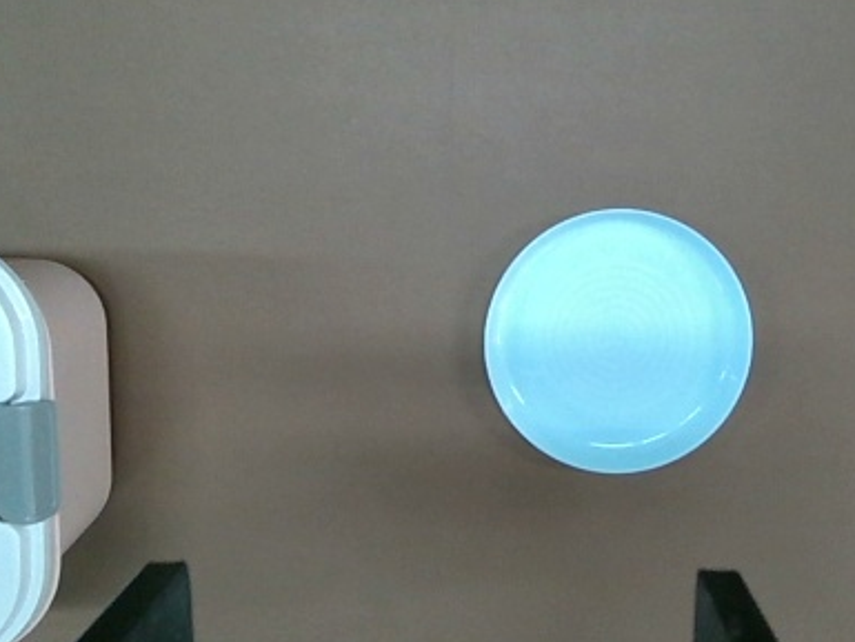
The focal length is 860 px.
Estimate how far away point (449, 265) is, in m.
0.60
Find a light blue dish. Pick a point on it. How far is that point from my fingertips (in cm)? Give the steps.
Where the fingertips would meet: at (451, 589), depth ≈ 16.4 cm
Light blue dish: at (618, 352), depth ≈ 60.9 cm
Ahead = object depth - fingertip depth = 60.9 - 16.4 = 44.5 cm
Right of the fingertips ≈ 8.9 cm
Down from the fingertips ≈ -0.7 cm
Total distance = sqrt(ahead^2 + right^2 + down^2) = sqrt(44.5^2 + 8.9^2 + (-0.7)^2) = 45.4 cm
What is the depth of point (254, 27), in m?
0.58
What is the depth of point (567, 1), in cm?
58.6
